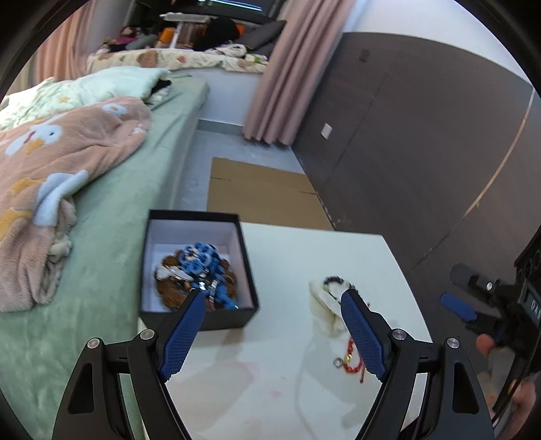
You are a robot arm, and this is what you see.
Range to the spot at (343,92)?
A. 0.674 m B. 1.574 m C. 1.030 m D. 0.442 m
C
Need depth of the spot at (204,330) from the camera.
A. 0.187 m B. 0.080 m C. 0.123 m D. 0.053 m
A
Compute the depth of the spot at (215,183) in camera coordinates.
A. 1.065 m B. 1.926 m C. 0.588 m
A
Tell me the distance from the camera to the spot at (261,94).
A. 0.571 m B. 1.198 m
B
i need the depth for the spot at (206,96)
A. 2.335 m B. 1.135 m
B
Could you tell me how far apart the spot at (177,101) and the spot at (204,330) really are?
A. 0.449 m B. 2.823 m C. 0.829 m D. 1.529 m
C
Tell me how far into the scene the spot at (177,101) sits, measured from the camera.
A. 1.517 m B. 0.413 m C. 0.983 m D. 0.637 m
D
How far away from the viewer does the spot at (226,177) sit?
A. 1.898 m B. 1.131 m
B
